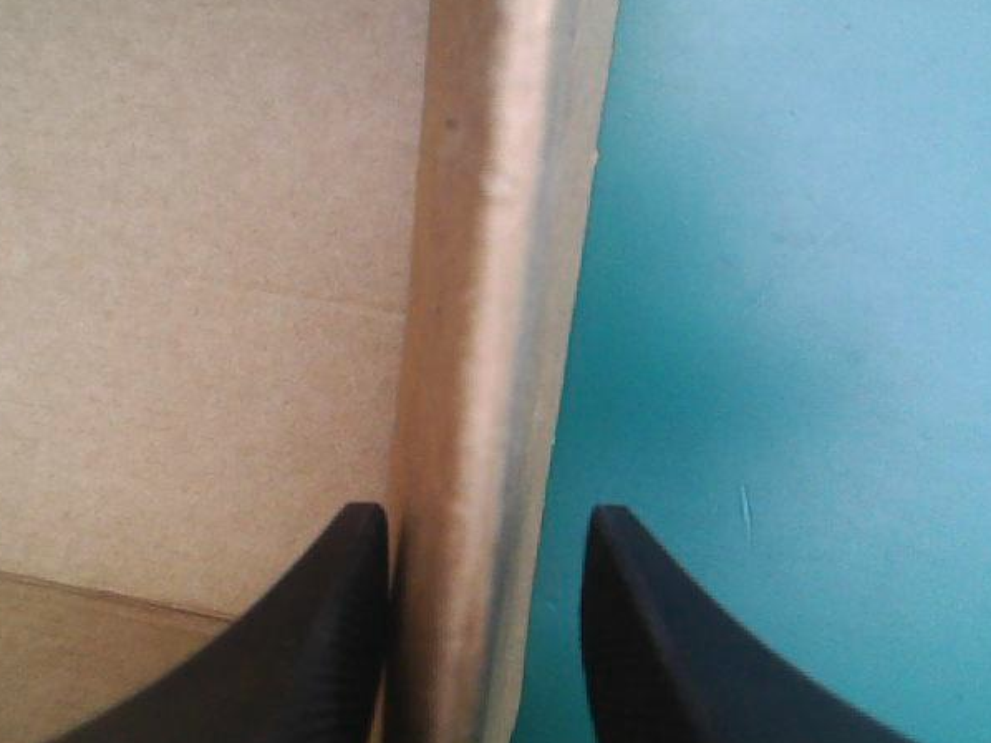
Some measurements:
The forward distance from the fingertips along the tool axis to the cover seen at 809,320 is 1.9 inches.
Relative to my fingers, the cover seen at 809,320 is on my right.
